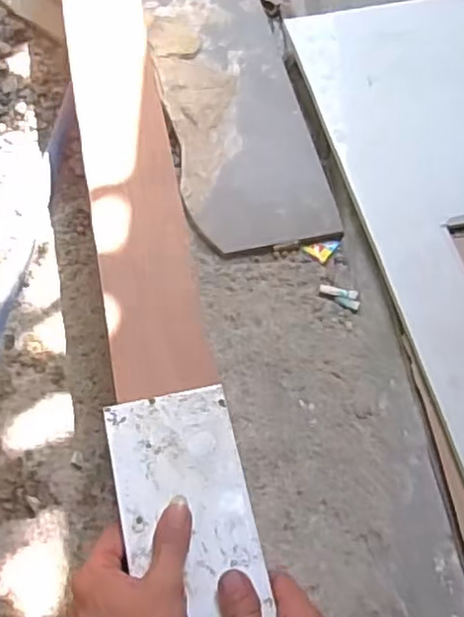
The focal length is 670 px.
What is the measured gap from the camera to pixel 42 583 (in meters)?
0.618

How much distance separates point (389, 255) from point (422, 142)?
0.154m

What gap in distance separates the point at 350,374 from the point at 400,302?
0.309 feet

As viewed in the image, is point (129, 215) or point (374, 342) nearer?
point (129, 215)

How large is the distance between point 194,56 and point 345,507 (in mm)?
589

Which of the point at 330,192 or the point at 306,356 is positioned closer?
the point at 306,356

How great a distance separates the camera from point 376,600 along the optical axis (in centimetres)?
62.2

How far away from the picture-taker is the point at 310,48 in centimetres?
84.3

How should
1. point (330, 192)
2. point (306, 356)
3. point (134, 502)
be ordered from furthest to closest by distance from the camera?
point (330, 192)
point (306, 356)
point (134, 502)

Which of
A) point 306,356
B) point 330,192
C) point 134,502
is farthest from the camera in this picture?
point 330,192

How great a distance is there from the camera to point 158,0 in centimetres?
90.8

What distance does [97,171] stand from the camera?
2.102ft

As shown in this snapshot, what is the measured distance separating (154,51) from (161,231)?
14.19 inches

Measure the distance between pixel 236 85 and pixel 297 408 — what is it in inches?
16.93

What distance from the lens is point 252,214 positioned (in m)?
0.788

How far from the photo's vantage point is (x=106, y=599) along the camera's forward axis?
457 millimetres

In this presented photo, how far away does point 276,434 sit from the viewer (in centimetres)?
67.8

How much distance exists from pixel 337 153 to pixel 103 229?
32.2cm

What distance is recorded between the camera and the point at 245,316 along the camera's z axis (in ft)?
2.386

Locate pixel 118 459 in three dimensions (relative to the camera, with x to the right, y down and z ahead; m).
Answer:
(-0.088, 0.116, 0.531)

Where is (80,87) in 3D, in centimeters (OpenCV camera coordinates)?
(-15.9, -23.5, 68.2)

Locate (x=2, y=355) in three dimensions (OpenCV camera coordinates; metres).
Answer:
(-0.239, 0.046, 0.698)

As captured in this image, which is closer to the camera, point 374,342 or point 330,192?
point 374,342
